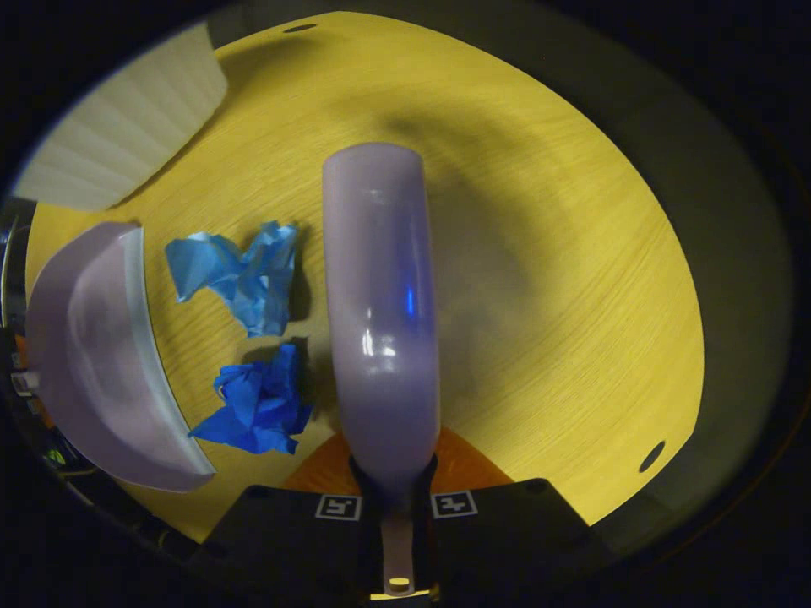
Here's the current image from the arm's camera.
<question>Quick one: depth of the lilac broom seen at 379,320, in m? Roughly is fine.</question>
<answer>0.09 m</answer>
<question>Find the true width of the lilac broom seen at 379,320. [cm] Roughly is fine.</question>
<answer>4 cm</answer>
